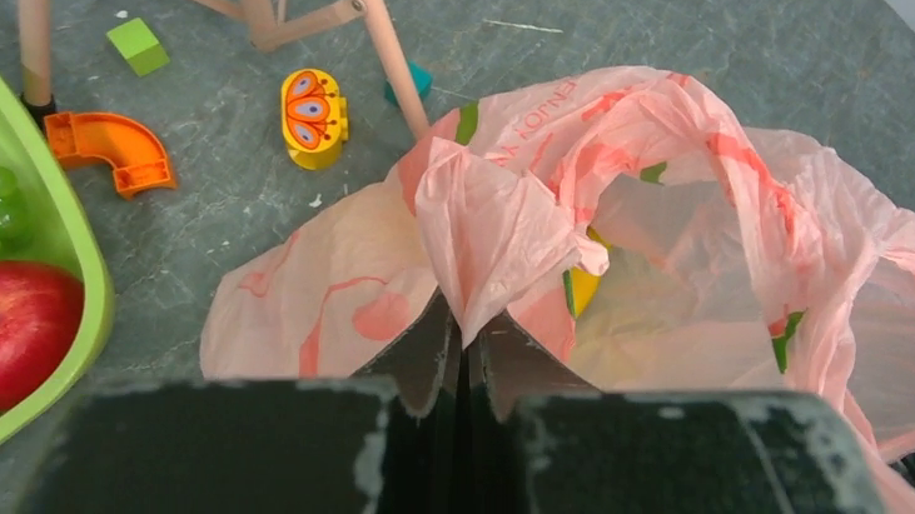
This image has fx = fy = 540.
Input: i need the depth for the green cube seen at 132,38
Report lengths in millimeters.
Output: The camera is 365 mm from the green cube seen at 132,38.
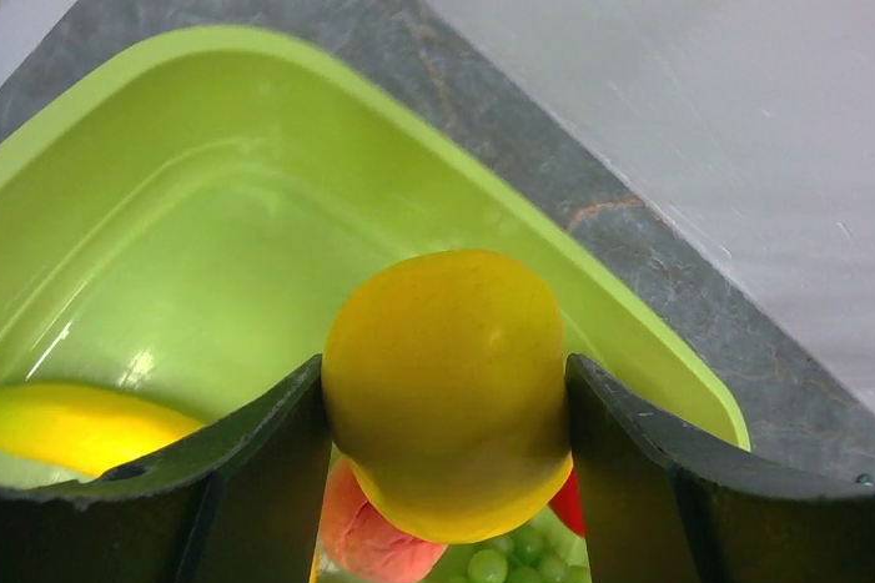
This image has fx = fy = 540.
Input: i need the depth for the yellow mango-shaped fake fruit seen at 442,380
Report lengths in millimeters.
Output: The camera is 118 mm from the yellow mango-shaped fake fruit seen at 442,380.
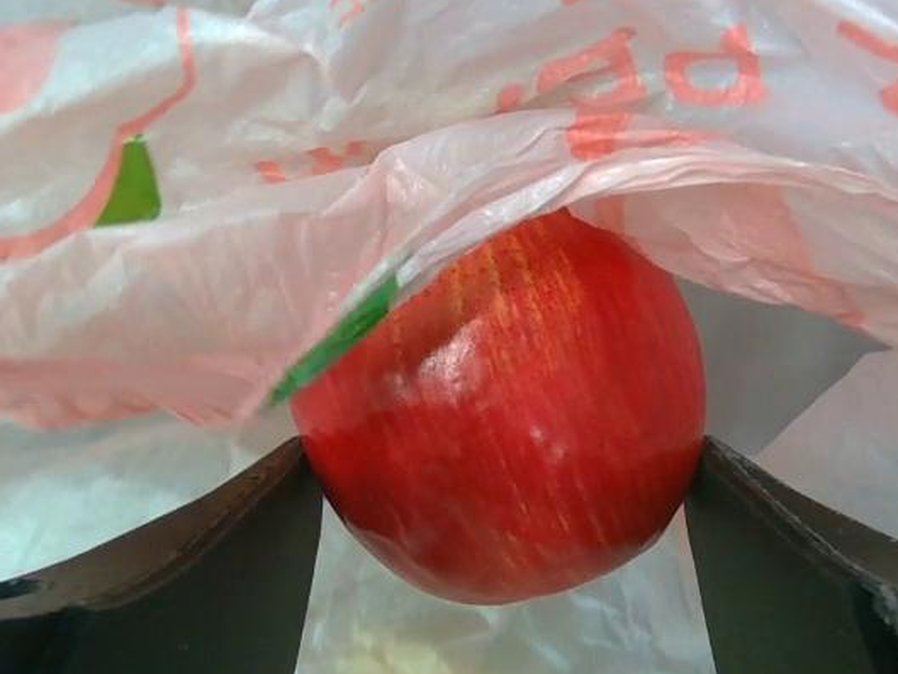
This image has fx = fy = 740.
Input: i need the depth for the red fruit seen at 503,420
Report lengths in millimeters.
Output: The camera is 108 mm from the red fruit seen at 503,420.
